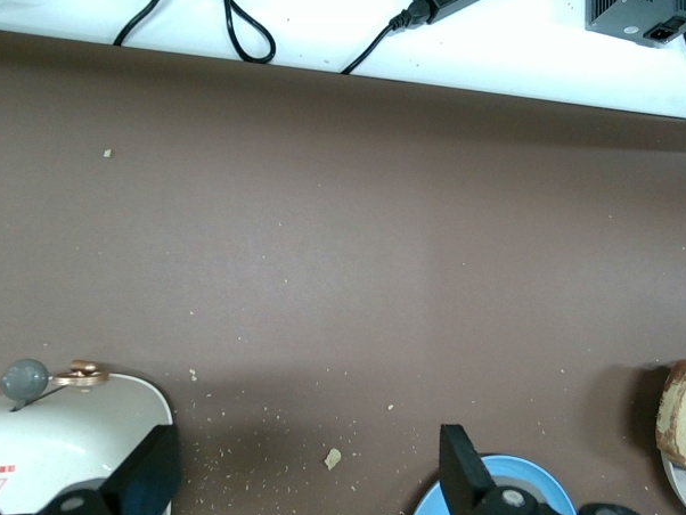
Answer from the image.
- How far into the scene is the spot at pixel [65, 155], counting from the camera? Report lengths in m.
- 0.405 metres
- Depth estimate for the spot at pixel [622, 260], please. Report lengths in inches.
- 20.8 inches
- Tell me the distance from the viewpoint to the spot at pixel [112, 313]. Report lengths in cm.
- 39.6 centimetres
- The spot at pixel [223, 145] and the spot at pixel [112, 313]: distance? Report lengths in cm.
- 19.2 centimetres
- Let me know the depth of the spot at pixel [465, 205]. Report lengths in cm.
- 49.1 centimetres
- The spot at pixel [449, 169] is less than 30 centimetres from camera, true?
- nope
